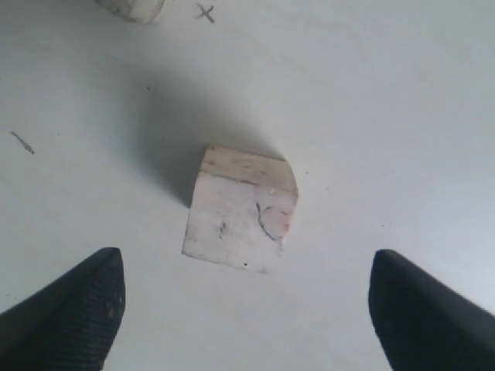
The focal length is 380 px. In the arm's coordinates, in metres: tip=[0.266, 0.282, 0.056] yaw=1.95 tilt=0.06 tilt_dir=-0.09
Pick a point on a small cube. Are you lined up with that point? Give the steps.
Small cube: pixel (244, 197)
Where the gripper would land: (246, 216)
Error right in the image ≈ -0.001 m
Error up in the image ≈ 0.008 m
Image right, in the arm's axes = (cos(yaw), sin(yaw)) = (cos(1.95), sin(1.95)) = (-0.370, 0.929)
Image up, in the arm's axes = (-sin(yaw), cos(yaw)) = (-0.929, -0.370)
Move = error right × image right + error up × image up = -0.001 × (-0.370, 0.929) + 0.008 × (-0.929, -0.370) = (-0.007, -0.004) m
New position = tip + move = (0.266, 0.282) + (-0.007, -0.004) = (0.259, 0.278) m
Distance to move = √((-0.007)² + (-0.004)²) = 0.008 m
Lined up (within 0.02 m)? 0.008 < 0.02, so yes
